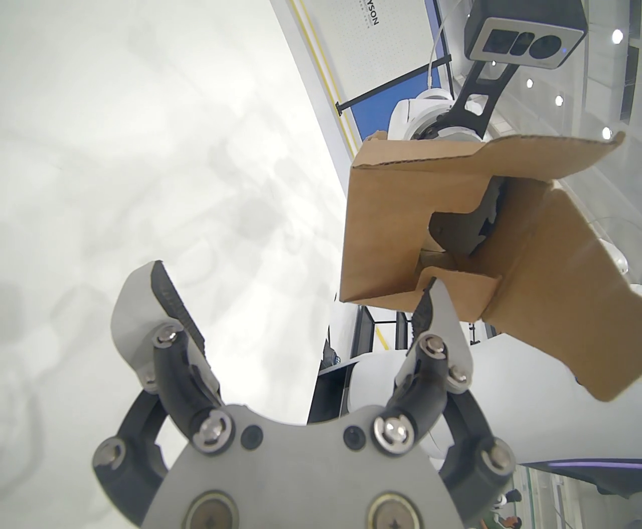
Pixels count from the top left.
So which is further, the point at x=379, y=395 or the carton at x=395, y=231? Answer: point at x=379, y=395
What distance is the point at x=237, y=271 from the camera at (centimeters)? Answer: 30.9
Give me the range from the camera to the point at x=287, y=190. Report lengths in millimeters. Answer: 447
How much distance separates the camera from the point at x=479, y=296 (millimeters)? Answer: 121
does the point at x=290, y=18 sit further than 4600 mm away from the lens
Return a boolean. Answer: False
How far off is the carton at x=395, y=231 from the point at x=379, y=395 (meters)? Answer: 0.547
